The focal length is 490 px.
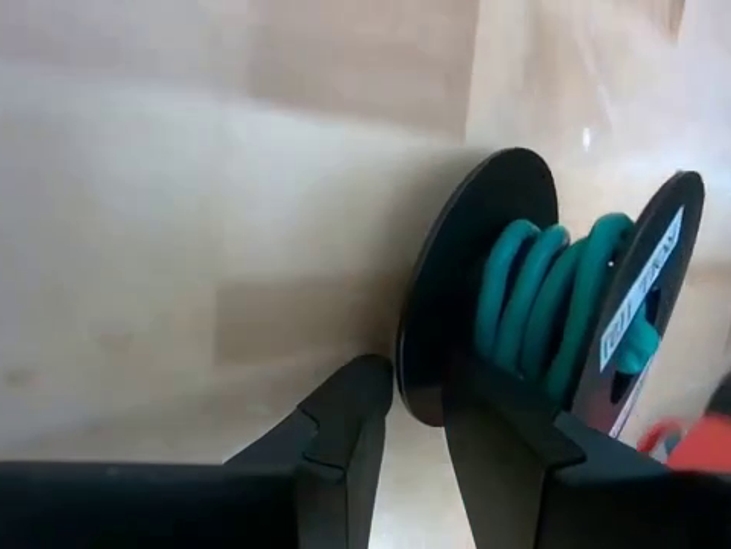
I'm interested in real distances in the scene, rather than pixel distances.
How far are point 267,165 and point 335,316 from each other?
3.0 cm

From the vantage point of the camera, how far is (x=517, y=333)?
91mm

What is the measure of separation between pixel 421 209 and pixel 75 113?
0.06m

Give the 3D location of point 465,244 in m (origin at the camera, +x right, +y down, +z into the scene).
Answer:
(0.019, -0.006, 0.097)

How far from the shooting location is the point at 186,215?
71mm

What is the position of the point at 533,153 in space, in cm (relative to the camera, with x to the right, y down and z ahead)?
(3.6, -2.6, 10.7)

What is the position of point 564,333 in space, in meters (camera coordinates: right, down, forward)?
(0.034, 0.010, 0.085)

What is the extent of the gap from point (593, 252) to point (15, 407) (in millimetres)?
91

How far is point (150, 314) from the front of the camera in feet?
0.23

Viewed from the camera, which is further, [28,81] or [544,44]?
[544,44]

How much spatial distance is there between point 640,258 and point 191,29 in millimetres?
79

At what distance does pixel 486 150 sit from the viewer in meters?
0.11

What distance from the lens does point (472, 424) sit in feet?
0.26

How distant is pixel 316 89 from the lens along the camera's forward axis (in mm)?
79

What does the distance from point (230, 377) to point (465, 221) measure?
5.2 centimetres

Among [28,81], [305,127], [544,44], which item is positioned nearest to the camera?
[28,81]

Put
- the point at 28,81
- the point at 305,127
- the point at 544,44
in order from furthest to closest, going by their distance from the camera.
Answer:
the point at 544,44 → the point at 305,127 → the point at 28,81

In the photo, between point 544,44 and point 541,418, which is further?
point 544,44

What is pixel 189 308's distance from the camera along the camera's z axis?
2.93 inches

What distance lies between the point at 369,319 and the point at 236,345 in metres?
0.03

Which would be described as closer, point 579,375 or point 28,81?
point 28,81

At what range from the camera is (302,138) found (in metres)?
0.08

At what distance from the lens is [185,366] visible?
0.250ft
